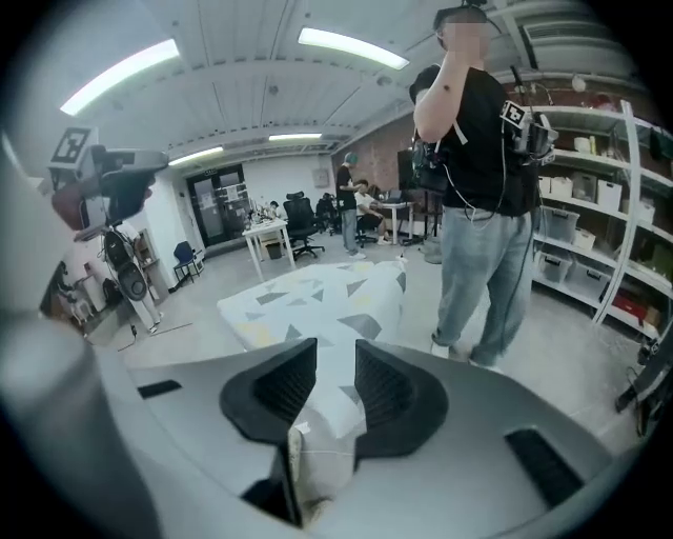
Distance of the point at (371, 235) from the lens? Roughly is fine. 331 centimeters
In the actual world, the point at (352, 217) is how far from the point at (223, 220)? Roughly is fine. 427 centimeters
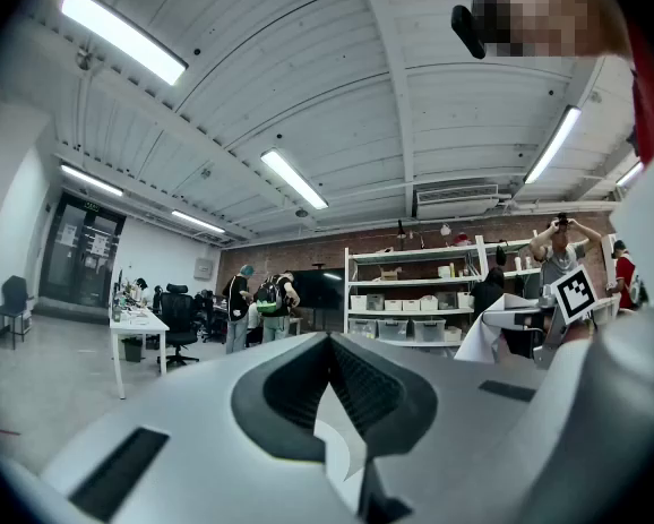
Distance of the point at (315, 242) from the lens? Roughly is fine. 366 centimeters
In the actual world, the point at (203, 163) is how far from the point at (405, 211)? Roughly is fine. 349 centimeters
